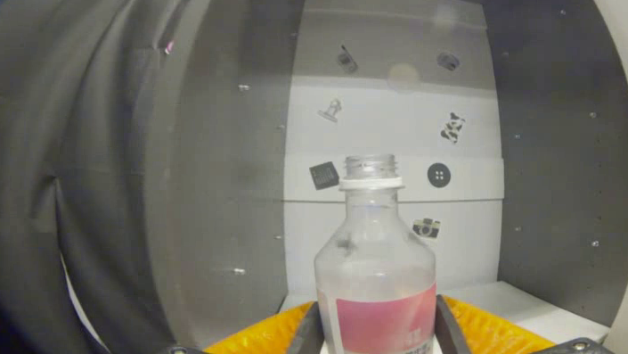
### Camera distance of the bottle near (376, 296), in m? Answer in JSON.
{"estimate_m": 0.103}

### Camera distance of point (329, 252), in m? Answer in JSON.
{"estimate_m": 0.122}

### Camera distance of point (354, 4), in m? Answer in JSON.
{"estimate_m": 0.455}

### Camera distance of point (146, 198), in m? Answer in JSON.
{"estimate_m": 0.124}

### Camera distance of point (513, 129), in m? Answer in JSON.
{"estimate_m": 0.373}

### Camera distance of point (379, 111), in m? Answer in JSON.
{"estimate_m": 0.437}

